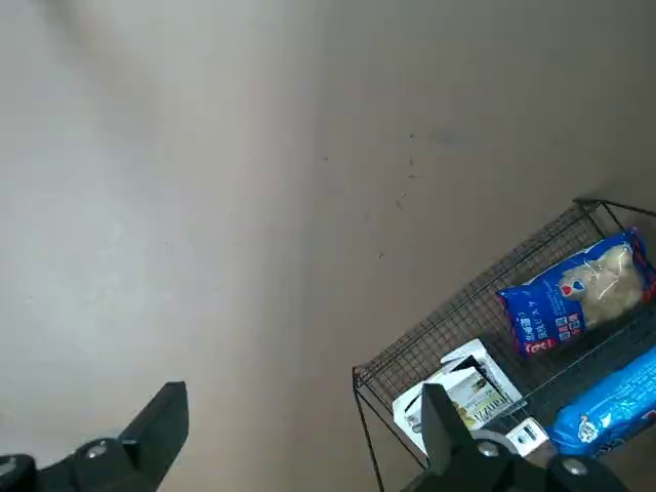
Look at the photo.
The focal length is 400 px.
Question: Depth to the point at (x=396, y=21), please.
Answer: approximately 0.525 metres

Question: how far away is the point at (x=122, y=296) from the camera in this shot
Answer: approximately 0.595 metres

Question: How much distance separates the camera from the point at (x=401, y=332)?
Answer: approximately 0.577 metres

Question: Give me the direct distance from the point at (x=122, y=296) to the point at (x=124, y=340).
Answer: approximately 0.069 metres

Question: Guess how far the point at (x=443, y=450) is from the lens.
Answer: approximately 0.108 metres

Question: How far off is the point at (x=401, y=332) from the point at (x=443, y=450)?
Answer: approximately 0.480 metres

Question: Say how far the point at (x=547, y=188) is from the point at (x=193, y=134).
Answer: approximately 0.499 metres

